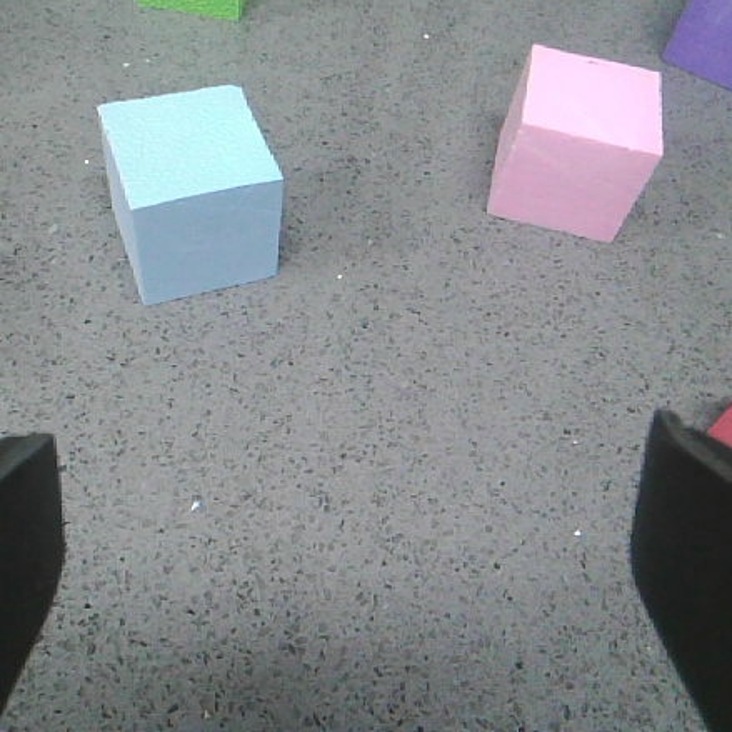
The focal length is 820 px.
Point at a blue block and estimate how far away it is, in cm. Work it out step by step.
Location: (197, 180)
Edge pixels: (175, 93), (219, 287)
Apparent size = sqrt((219 - 175)**2 + (287 - 93)**2) = 199 px
Real size ~ 8.2 cm
Depth = focal length * real size / apparent size = 820 * 8.2 / 199 = 33.8 cm
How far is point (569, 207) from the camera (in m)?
0.386
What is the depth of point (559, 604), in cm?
28.9
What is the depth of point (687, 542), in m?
0.089
